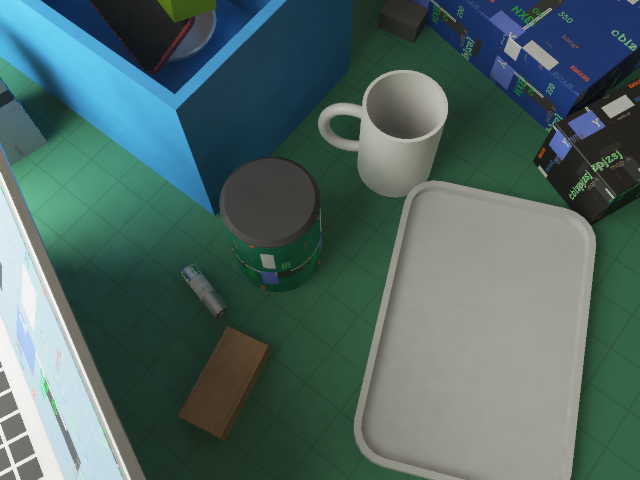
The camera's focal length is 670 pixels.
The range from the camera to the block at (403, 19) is 654 mm.
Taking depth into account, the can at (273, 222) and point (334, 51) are 206 mm apart.
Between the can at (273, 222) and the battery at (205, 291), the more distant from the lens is the battery.
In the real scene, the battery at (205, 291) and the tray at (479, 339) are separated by 231 mm, point to point.
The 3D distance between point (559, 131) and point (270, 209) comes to 257 mm.
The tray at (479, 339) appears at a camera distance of 552 mm.
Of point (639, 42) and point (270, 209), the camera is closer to point (270, 209).
